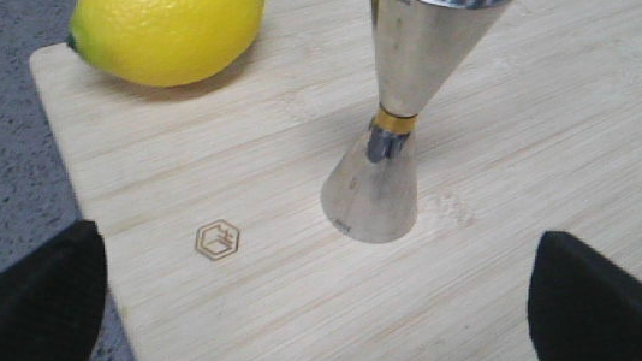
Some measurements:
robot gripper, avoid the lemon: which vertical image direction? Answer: Down
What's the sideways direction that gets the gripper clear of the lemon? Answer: Right
